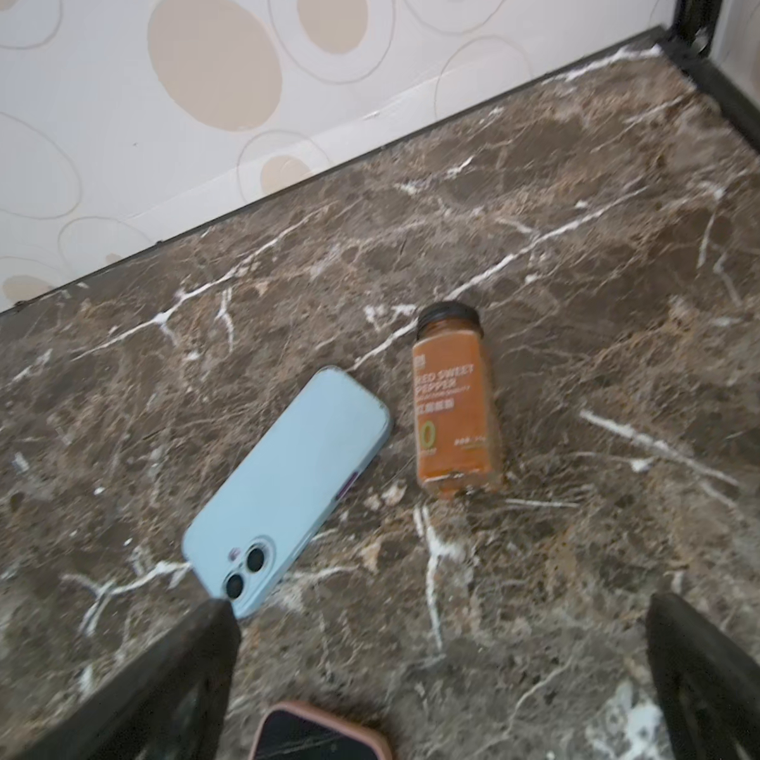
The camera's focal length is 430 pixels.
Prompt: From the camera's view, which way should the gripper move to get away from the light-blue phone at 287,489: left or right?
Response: right

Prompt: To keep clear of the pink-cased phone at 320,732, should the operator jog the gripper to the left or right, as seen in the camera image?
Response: right

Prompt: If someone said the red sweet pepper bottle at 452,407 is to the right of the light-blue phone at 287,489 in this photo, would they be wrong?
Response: no

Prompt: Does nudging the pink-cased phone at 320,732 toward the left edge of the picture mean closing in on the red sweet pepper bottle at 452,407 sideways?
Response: no

